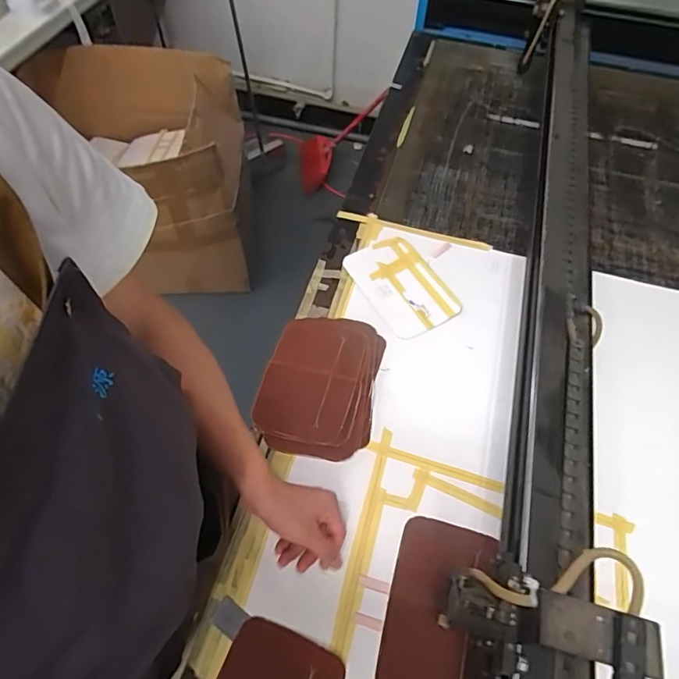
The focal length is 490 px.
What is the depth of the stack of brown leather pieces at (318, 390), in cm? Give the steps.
Endpoints: (329, 318), (305, 456)
Physical span ≈ 21.1 cm
Span in the image = √((329 − 305)² + (456 − 318)²) = 140 px
Distance from the camera = focal length × physical span ÷ span in the image = 490 × 21.1 ÷ 140 = 73.8 cm
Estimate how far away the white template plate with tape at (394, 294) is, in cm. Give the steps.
Endpoints: (369, 245), (434, 328)
Physical span ≈ 18.6 cm
Span in the image = √((434 − 369)² + (328 − 245)²) = 105 px
Distance from the camera = focal length × physical span ÷ span in the image = 490 × 18.6 ÷ 105 = 86.8 cm
